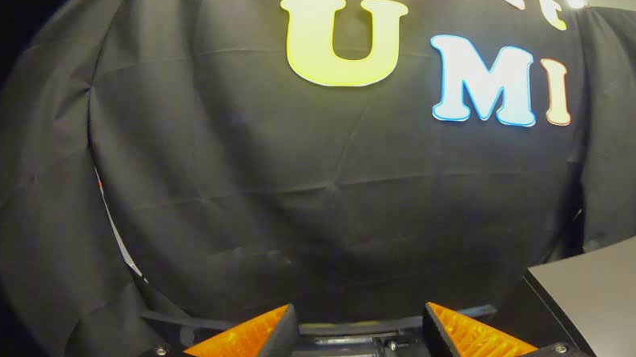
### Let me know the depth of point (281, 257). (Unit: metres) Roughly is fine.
0.68 metres or so.

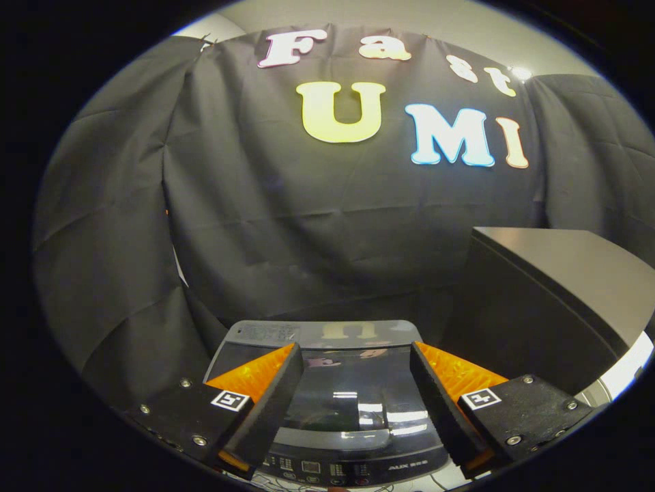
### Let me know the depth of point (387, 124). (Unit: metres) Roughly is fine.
0.68 metres or so.

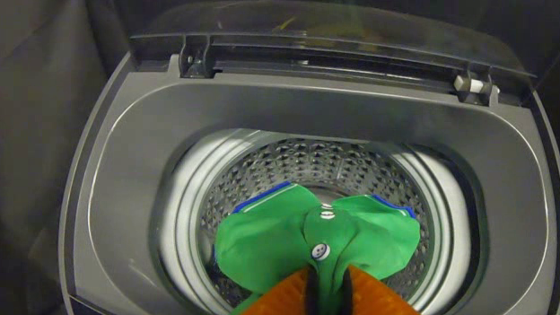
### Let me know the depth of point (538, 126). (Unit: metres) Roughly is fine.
0.19 metres or so.

